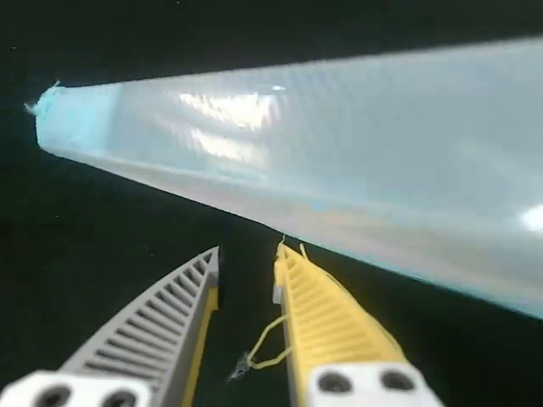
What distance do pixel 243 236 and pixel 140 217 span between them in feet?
0.208

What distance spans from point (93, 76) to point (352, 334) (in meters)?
0.291

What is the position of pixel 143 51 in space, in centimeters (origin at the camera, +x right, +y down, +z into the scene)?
(-9.7, -12.1, 31.8)

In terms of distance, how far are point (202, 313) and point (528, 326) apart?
0.176 metres

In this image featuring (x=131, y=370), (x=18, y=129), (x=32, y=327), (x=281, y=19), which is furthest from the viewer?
(x=281, y=19)

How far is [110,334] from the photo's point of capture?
0.298ft

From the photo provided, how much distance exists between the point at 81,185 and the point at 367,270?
18.0 cm

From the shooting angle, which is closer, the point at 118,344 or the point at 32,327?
the point at 118,344

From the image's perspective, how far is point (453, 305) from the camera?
0.658 ft

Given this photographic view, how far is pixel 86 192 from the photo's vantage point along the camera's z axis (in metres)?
0.241

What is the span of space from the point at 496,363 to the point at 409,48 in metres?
0.240

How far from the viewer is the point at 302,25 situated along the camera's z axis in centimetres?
33.4

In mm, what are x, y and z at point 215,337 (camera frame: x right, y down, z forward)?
(-23, 69, 191)

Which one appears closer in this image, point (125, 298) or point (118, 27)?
point (125, 298)

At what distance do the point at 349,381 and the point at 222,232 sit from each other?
0.156m

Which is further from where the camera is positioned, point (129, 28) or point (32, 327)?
point (129, 28)

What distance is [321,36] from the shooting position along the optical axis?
1.068ft

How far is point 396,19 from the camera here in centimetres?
33.6

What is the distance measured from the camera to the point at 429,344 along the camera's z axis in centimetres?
19.0

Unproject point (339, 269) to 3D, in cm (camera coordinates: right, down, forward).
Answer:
(3.8, 3.4, 18.6)

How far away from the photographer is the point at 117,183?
0.244 meters

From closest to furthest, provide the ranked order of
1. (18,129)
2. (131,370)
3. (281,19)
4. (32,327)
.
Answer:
(131,370)
(32,327)
(18,129)
(281,19)

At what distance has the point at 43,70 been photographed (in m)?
0.307
